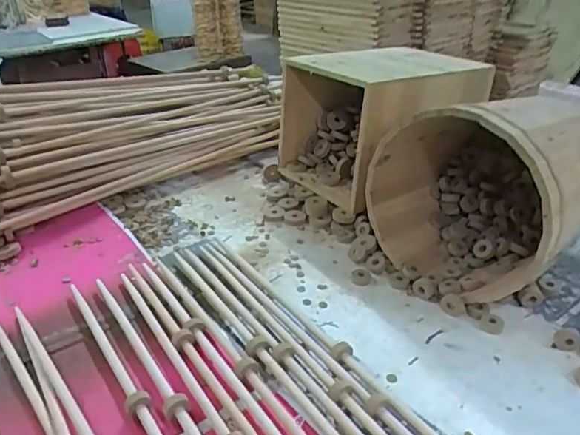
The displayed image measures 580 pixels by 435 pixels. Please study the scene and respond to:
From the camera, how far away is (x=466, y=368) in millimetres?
523

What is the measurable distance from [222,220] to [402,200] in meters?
0.281

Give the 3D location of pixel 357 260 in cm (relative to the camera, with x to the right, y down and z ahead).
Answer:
(9.1, 5.8, 67.9)

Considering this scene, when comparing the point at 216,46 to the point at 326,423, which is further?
the point at 216,46

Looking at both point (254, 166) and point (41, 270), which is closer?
point (41, 270)

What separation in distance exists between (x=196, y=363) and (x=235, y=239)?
0.842 feet

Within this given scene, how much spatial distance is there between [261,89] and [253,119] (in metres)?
0.088

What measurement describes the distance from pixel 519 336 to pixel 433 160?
0.836ft

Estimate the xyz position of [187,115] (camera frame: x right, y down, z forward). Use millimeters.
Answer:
(-199, -198, 950)

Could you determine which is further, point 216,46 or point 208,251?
point 216,46

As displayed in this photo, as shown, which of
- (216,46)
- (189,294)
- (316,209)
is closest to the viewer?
(189,294)

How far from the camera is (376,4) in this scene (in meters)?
1.175

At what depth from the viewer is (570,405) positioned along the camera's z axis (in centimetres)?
48.6

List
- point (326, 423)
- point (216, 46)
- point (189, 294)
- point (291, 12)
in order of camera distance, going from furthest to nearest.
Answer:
point (216, 46) → point (291, 12) → point (189, 294) → point (326, 423)

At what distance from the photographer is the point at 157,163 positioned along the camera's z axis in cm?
85.4

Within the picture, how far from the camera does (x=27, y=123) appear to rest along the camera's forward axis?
78.2cm

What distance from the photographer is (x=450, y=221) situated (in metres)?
0.709

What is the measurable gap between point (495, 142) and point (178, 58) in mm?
2368

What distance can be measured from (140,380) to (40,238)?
0.355 metres

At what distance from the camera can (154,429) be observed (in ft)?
1.443

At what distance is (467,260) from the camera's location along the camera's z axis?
0.657 metres

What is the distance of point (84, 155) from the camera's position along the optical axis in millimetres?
781

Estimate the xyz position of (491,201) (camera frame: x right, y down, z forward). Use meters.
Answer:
(0.272, -0.022, 0.688)
